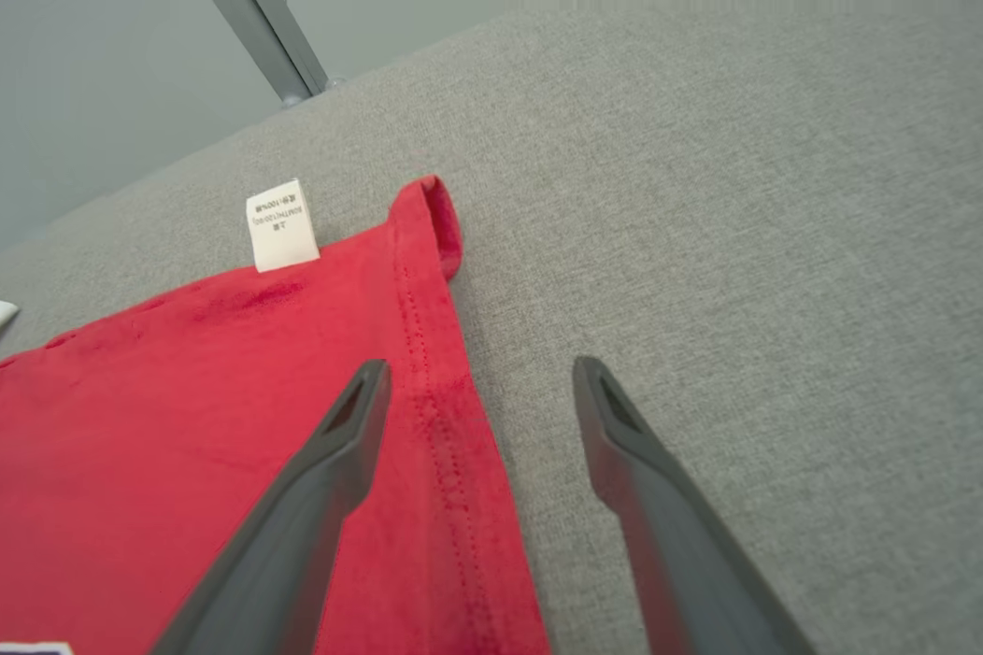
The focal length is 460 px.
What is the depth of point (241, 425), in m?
0.163
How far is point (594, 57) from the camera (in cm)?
22.4
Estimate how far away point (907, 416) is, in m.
0.111
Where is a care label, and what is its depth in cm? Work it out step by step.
Location: (283, 224)
Edges: (269, 189), (288, 265)
Size in pixels = sqrt((288 - 269)^2 + (265 - 189)^2) = 78 px
Actual size: about 3.2 cm
Depth = focal length * actual size / size in pixels = 460 * 3.2 / 78 = 18.9 cm
